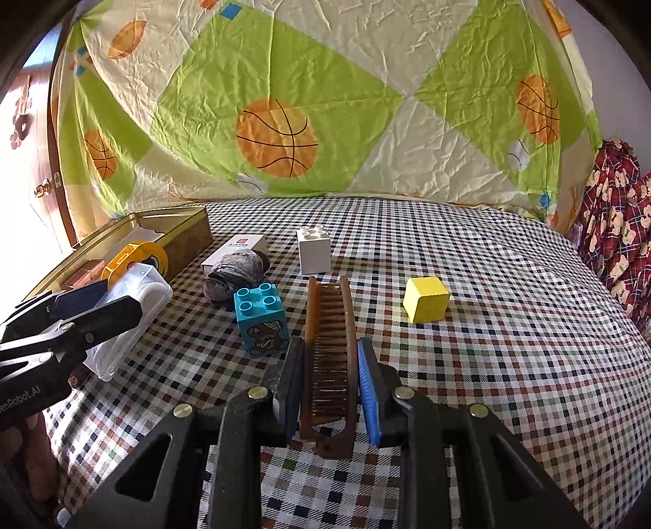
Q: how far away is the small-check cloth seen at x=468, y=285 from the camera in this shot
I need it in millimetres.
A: Approximately 232 millimetres.
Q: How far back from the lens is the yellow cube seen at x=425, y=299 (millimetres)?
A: Approximately 179 millimetres.
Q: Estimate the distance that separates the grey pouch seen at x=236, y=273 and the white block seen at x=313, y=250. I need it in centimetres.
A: Approximately 8.6 centimetres.
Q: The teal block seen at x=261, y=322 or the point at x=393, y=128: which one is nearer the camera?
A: The teal block seen at x=261, y=322.
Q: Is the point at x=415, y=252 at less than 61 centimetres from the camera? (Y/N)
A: Y.
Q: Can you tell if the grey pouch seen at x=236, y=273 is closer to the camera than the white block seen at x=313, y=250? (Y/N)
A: Y.
